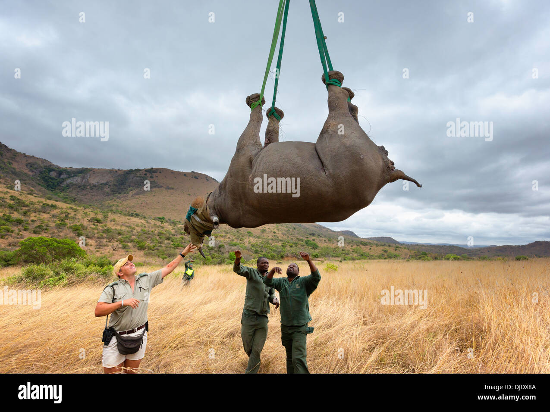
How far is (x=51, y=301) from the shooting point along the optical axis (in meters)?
7.92

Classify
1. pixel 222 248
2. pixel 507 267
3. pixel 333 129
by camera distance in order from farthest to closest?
pixel 222 248 > pixel 507 267 > pixel 333 129

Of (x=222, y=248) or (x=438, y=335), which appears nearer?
(x=438, y=335)

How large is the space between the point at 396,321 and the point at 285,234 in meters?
38.1

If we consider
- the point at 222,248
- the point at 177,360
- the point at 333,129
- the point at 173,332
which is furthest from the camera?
the point at 222,248

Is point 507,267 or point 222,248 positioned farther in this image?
point 222,248

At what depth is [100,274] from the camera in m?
12.6

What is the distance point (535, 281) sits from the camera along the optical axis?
7.44 metres

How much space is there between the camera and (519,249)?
175ft

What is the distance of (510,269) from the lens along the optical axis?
907cm

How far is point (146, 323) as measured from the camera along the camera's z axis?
420 cm

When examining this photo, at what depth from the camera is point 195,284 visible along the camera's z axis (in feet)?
40.4

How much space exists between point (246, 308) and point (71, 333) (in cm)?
422

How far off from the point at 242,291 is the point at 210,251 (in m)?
15.1

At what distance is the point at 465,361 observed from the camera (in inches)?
208

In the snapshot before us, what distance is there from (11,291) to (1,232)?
24508 millimetres

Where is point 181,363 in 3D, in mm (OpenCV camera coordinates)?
(-2031, 3438, 5705)

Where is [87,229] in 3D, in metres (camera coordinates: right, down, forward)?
(-22.60, 2.82, 31.58)

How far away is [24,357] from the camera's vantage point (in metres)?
5.22

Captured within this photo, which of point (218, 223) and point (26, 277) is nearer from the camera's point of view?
point (218, 223)

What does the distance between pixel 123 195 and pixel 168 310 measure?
83.3 m

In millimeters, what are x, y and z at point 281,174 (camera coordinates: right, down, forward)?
(54, -243, 2023)

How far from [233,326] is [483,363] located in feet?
19.5
